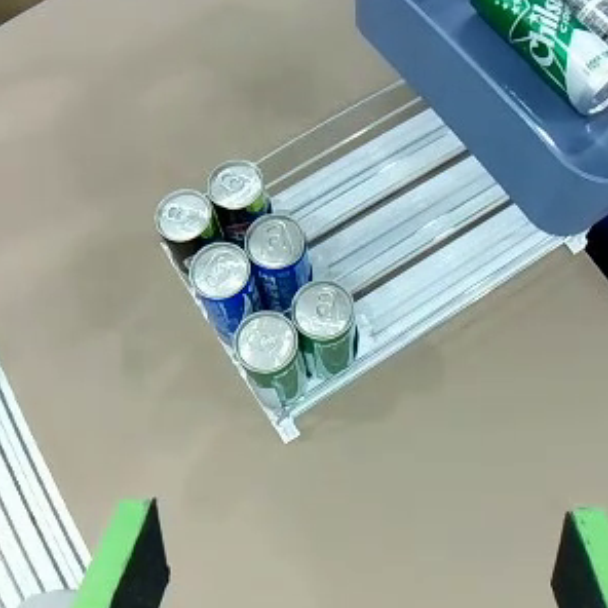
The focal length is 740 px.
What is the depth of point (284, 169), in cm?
80.3
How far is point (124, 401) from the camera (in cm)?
71.9
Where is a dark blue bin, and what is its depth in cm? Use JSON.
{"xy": [452, 72], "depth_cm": 48.3}
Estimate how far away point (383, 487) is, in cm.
68.6
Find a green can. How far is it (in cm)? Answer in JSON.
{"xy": [323, 307], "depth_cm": 59.7}
